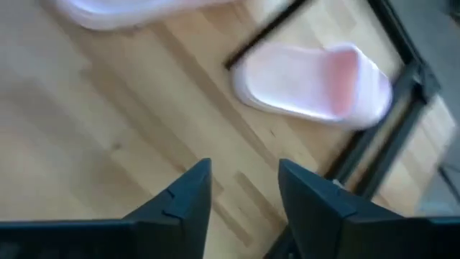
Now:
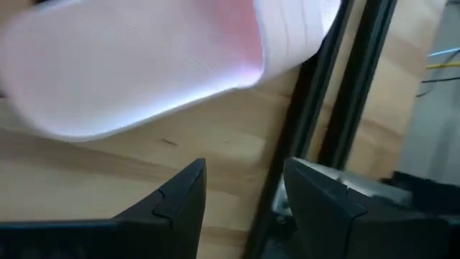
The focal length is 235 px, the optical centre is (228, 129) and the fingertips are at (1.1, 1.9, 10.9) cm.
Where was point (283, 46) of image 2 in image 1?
[360, 106]
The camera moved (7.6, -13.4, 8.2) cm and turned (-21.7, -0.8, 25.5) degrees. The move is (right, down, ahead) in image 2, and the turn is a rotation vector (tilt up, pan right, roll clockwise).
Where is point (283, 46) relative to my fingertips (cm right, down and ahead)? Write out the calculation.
In image 1: (360, 106)
Lens distortion: small
Without the rotation = (360, 106) rotated by (21.7, 0.8, -25.5) degrees = (339, -60)
Parallax in y = -60 - 46 = -106 px
Pixels from centre = -60 - 129 = -189 px
Depth = (focal length * move down - pixels from centre * move ahead) / parallax = (235 * (-13.4) - (-189) * 8.2) / (-106) = (-3149 - (-1549.8)) / (-106) = -1599.2 / (-106) = 15.1 cm
Right of the camera = (x - centre x) * depth / focal length = (283 - 228) * 15.1 / 235 = 3.5 cm
Down from the camera = (y - centre y) * depth / focal length = (46 - 129) * 15.1 / 235 = -5.3 cm
From the fingertips = (right, down, depth) - fingertips = (3.5, -5.3, 15.1) - (1.1, 1.9, 10.9) = (2.4, -7.2, 4.2) cm
Between the fingers? no
